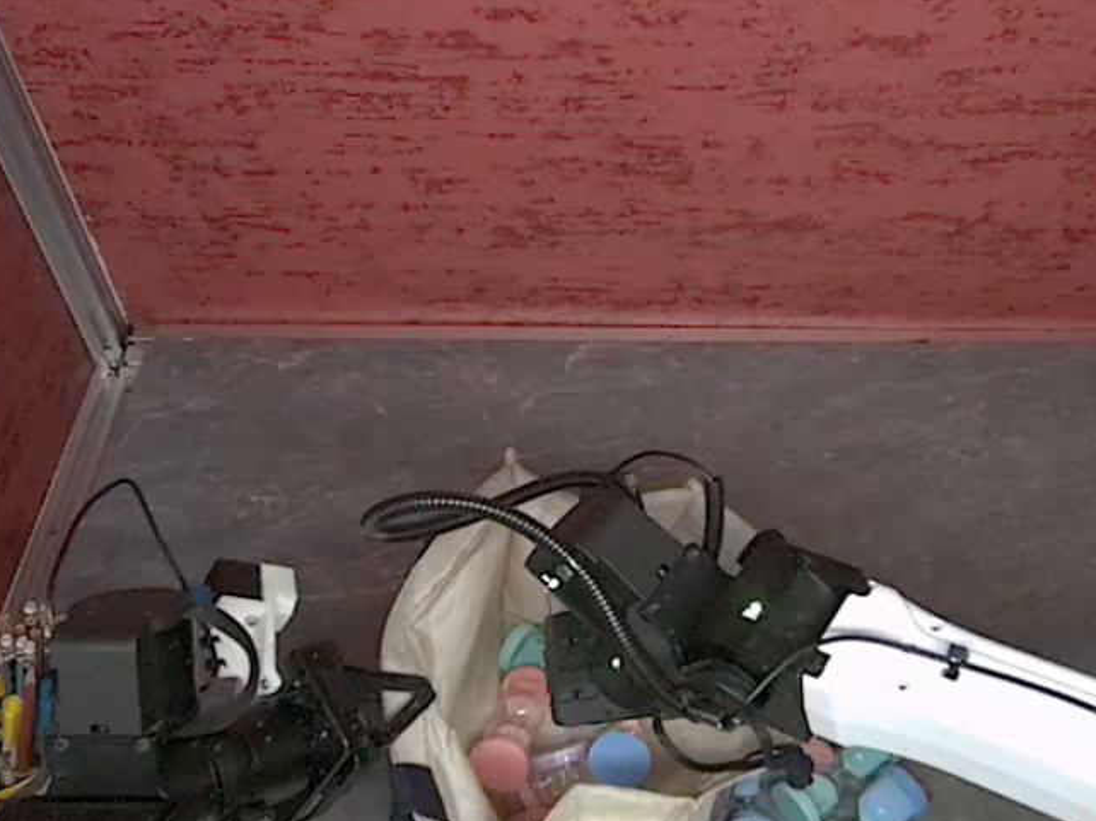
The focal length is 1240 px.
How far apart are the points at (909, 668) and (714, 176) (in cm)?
67.1
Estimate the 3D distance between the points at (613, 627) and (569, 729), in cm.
13.5
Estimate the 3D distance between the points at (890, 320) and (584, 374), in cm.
31.9
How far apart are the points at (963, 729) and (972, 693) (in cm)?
1.8
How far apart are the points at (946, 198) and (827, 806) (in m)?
0.560
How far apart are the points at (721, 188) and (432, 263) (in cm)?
29.0
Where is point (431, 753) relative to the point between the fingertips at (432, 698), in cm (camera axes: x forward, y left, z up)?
-1.6, -0.2, -2.9
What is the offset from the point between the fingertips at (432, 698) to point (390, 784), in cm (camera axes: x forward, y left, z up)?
-4.9, 1.6, -3.9
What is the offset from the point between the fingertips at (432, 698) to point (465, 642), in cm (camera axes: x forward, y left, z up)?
8.1, -0.8, 2.2
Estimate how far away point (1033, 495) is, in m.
1.117
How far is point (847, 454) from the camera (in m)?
1.146
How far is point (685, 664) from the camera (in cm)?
59.2
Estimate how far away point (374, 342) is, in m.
1.228
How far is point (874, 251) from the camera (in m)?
1.184
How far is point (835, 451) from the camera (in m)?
1.143
